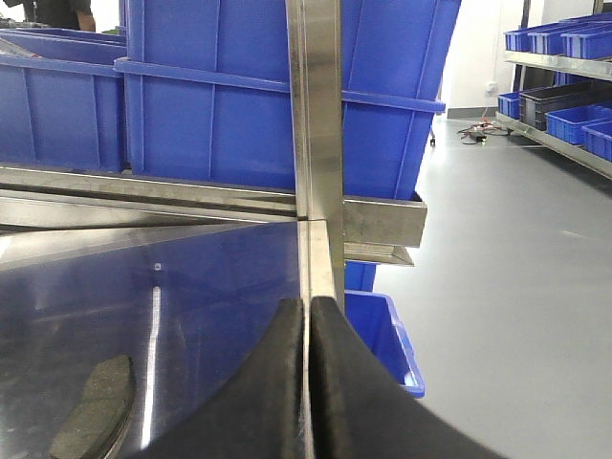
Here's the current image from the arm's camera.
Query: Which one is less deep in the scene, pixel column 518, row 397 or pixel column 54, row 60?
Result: pixel column 54, row 60
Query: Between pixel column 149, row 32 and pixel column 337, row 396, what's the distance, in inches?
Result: 26.6
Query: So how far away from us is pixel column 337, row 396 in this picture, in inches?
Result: 2.9
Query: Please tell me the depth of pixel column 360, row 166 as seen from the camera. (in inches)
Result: 28.6
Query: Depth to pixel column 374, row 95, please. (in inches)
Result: 26.5
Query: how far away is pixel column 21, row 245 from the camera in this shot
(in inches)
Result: 23.8
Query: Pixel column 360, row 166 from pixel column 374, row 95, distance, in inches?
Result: 4.4
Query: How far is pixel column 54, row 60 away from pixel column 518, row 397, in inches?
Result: 56.9
